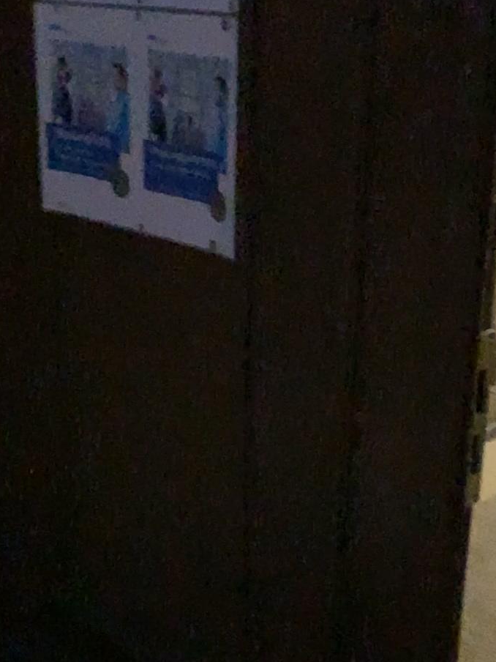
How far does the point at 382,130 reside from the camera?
133 cm

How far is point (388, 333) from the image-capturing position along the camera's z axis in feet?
4.48

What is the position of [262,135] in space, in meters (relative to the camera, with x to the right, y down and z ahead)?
(0.02, -0.24, 1.46)

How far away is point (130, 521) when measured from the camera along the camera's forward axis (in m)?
1.85

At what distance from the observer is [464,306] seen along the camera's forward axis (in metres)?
1.28

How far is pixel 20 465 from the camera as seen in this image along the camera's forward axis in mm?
2041

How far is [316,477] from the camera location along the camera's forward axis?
1.50m

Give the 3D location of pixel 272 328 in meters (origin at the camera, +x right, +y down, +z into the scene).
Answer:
(0.03, 0.00, 1.51)

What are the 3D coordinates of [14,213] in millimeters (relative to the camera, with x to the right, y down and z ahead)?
(-375, -189, 1894)

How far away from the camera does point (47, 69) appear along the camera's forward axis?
1.76m

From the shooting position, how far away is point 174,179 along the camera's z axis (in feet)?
5.29

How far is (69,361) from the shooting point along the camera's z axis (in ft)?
6.14
